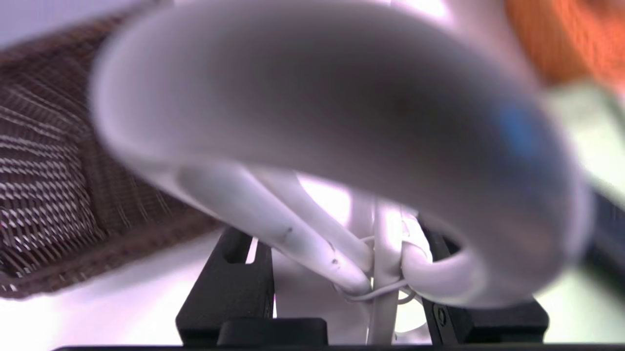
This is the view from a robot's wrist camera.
The range from the camera to pixel (510, 29) is 14.3 inches.
The depth of pixel (38, 293) is 8.8 inches.
The distance between the lens and pixel (95, 48) is 10.3 inches.
Measured from the camera, pixel (521, 85) is 13.6 inches away.
The real-world distance between pixel (95, 48) and pixel (183, 284) is approximately 9.0 inches.
